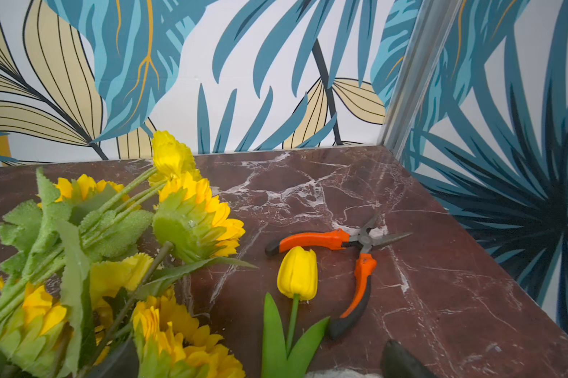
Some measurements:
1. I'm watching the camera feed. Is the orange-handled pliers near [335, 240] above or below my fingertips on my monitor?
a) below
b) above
b
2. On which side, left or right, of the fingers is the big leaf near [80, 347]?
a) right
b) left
b
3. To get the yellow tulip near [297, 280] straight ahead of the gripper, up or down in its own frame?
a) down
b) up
a
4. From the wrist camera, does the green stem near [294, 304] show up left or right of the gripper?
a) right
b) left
a
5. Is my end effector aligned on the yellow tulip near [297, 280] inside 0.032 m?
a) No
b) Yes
a
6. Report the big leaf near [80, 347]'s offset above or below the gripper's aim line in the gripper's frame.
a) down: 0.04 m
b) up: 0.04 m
a
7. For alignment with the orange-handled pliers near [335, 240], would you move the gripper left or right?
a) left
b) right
b
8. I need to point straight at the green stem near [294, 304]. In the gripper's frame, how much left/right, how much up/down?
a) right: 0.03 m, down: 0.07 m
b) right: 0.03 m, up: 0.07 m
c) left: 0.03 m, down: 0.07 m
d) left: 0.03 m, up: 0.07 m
a
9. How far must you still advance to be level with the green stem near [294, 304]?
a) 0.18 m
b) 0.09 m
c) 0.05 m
b
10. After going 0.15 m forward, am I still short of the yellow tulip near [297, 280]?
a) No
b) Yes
a
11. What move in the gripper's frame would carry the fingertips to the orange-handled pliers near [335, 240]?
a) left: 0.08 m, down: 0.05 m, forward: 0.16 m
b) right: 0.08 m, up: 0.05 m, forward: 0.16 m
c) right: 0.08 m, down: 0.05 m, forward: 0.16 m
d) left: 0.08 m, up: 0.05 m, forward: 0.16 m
c
